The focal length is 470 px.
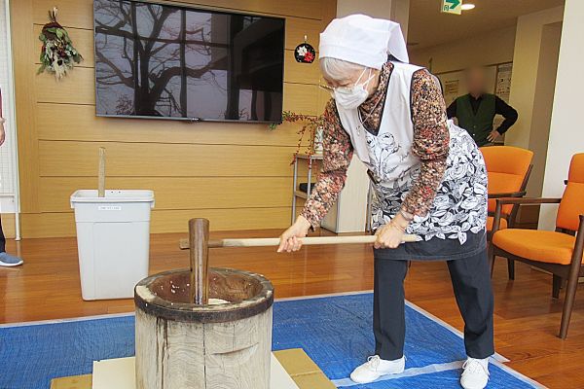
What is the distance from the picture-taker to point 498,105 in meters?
4.48

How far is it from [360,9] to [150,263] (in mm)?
2861

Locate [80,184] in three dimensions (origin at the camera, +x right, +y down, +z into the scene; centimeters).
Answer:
(-163, -8, 360)

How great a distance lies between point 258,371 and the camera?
113 cm

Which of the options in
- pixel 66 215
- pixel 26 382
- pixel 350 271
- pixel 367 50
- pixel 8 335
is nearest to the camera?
pixel 367 50

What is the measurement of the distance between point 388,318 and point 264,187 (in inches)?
103

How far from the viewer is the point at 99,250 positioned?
230 cm

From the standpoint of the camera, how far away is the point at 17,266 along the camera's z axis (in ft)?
9.17

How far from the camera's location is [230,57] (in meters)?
3.80

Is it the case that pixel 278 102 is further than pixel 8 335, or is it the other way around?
pixel 278 102

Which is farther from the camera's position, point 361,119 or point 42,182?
point 42,182

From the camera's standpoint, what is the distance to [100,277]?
7.62 feet

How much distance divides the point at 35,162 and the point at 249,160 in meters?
1.66

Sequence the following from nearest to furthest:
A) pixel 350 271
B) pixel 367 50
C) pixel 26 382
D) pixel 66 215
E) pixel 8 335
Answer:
pixel 367 50 < pixel 26 382 < pixel 8 335 < pixel 350 271 < pixel 66 215

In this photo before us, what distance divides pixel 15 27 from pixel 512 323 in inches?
144

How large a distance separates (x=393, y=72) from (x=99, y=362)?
1.27 metres

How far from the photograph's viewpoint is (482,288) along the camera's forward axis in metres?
1.65

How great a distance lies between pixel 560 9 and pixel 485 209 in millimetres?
4101

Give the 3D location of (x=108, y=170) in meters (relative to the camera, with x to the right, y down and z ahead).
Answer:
(-1.45, -0.19, 3.68)

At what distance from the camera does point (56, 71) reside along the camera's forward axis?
3.39m

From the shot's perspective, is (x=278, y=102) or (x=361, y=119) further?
(x=278, y=102)

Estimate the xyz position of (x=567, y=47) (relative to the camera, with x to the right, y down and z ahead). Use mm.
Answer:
(1787, -955, 3023)

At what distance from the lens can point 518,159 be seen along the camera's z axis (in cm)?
301
